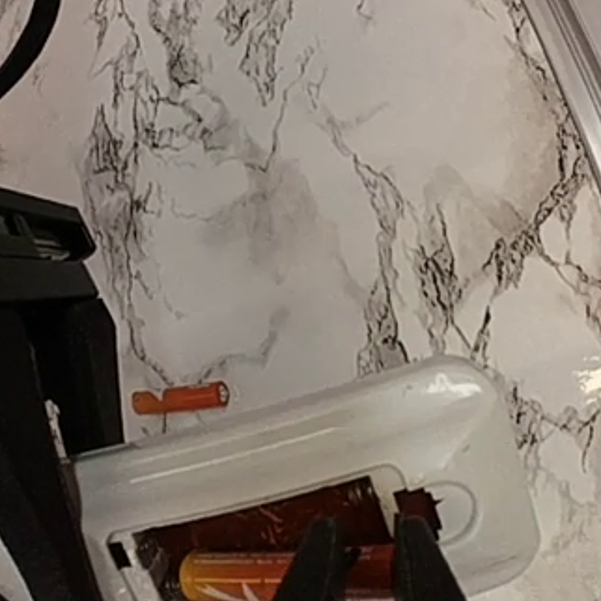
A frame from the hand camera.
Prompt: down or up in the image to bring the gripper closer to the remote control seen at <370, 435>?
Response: up

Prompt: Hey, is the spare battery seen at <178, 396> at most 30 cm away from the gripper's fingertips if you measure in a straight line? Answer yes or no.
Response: yes

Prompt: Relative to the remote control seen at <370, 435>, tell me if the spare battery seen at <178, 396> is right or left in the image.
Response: left

